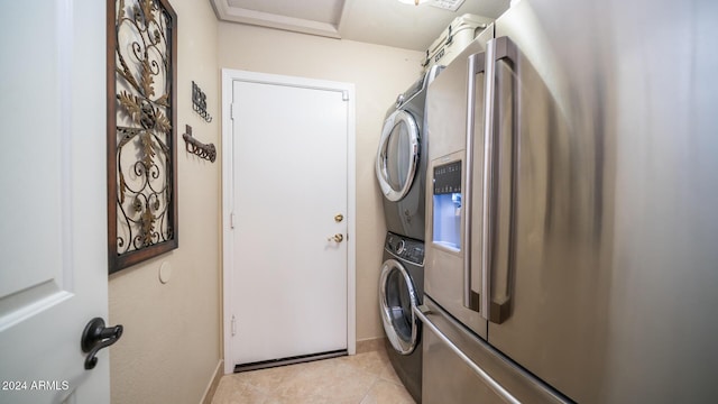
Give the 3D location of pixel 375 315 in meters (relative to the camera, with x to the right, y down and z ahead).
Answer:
(0.14, 0.95, 1.93)

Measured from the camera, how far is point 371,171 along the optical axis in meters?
1.93

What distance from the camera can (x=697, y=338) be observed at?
1.20 feet

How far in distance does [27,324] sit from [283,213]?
140cm

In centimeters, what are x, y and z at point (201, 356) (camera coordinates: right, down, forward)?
(-90, 88, 132)

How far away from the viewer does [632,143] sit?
43cm

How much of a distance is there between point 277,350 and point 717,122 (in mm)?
2213

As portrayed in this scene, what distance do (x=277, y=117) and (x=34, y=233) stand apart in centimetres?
151

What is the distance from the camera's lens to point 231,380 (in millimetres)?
1598

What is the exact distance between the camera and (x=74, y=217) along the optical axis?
466 mm

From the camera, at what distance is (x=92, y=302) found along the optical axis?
20.1 inches

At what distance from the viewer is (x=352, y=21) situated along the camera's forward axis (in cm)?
167

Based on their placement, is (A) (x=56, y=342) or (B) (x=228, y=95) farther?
(B) (x=228, y=95)

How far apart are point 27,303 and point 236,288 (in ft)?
4.72

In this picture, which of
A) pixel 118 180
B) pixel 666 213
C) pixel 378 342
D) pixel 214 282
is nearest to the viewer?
pixel 666 213

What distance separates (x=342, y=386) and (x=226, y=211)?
145cm

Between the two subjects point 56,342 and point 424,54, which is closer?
point 56,342

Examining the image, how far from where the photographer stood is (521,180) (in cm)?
62

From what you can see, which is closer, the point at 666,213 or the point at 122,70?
the point at 666,213

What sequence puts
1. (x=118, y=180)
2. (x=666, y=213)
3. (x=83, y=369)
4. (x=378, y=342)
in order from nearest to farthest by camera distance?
(x=666, y=213) → (x=83, y=369) → (x=118, y=180) → (x=378, y=342)

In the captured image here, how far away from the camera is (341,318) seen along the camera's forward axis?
186cm

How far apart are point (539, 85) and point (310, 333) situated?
1989 mm

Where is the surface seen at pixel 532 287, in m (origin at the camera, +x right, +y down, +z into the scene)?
(0.45, 0.22, 0.60)
